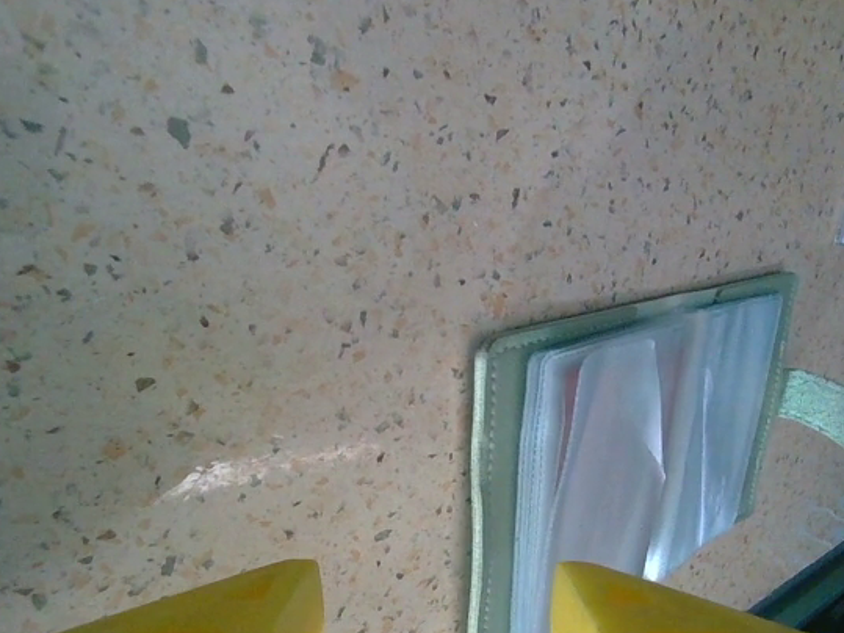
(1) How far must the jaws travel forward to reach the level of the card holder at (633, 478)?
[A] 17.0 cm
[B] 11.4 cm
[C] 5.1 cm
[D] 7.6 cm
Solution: [D] 7.6 cm
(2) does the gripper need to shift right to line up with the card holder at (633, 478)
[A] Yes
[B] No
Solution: [A] Yes
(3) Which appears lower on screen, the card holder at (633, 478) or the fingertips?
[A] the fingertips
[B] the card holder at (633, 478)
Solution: [A] the fingertips
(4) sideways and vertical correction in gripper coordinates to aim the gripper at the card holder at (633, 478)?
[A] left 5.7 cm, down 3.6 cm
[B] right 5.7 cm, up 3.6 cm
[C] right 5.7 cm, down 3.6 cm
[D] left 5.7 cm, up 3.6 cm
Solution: [C] right 5.7 cm, down 3.6 cm
